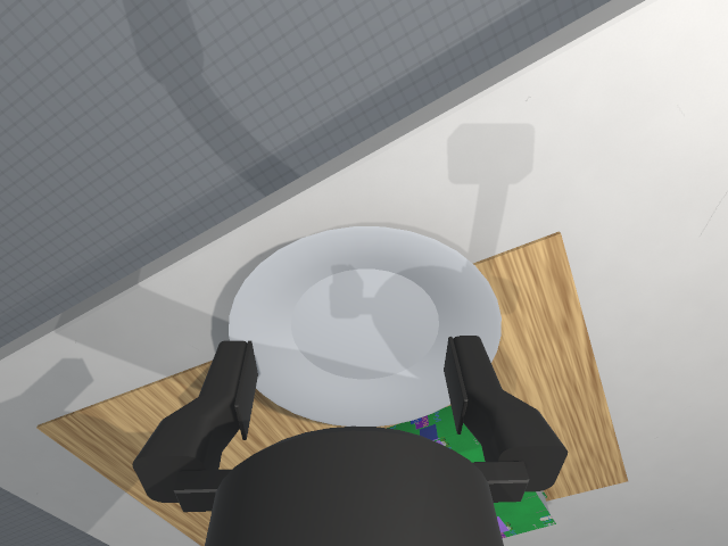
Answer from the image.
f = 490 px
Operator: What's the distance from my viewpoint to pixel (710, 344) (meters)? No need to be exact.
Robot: The camera is 0.35 m from pixel (710, 344).
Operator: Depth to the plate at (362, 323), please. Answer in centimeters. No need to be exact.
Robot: 32 cm.
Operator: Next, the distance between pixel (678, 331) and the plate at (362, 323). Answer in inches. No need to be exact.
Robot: It's about 9 in.
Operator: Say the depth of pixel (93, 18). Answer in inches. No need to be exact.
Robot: Pixel (93, 18) sits about 36 in away.
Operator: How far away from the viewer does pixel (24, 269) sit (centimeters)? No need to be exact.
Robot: 125 cm.
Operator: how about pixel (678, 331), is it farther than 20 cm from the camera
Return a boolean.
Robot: True
